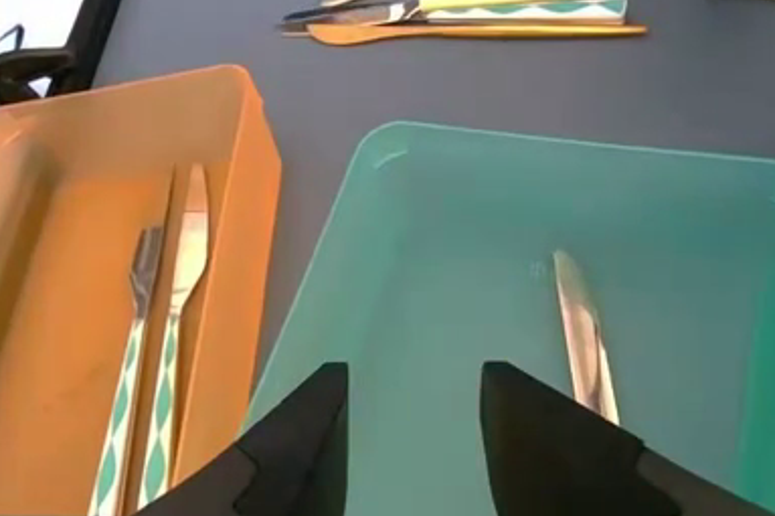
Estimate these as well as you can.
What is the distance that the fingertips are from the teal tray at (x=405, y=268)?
23.2 centimeters
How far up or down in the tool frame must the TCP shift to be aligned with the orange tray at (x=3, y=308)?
Down: 10.1 centimeters
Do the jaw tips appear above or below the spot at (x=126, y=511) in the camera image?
Above
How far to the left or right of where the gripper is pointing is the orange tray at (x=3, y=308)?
Left: 22.5 centimeters
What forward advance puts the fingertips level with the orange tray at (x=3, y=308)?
27.2 centimeters
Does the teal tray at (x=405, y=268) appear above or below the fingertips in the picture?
Above
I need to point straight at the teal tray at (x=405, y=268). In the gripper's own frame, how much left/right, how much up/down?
Right: 1.7 centimeters / down: 5.8 centimeters
